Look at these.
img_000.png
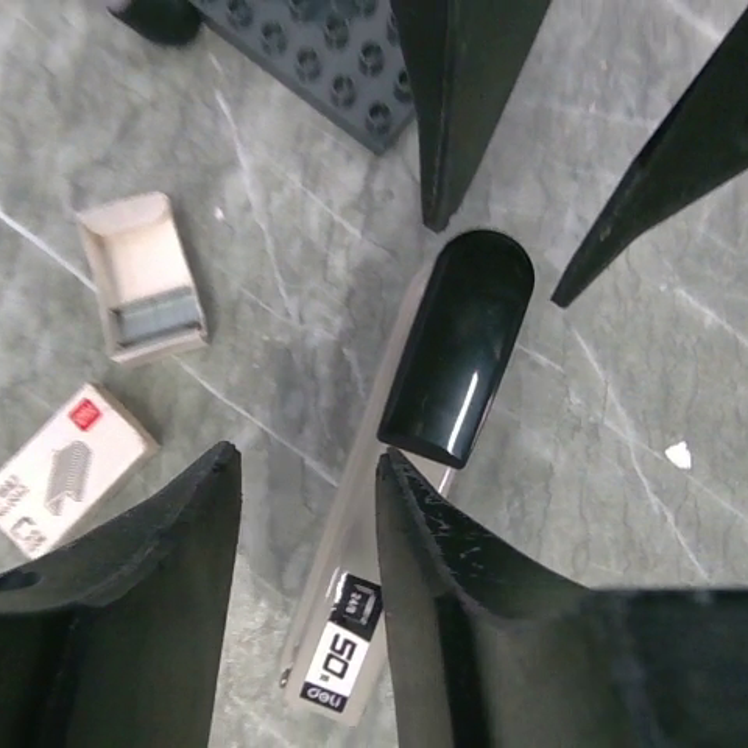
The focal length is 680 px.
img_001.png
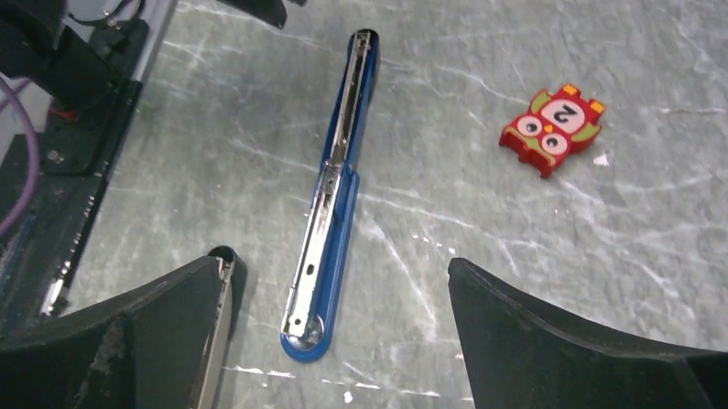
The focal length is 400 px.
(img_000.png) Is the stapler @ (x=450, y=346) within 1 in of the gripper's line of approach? No.
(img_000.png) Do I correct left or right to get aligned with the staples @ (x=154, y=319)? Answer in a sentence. To grasp the staples @ (x=154, y=319), the jaws have to slide left.
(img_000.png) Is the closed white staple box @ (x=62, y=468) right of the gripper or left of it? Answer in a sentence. The lateral correction needed for the closed white staple box @ (x=62, y=468) is to the left.
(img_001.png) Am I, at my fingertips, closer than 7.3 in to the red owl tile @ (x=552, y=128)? No.
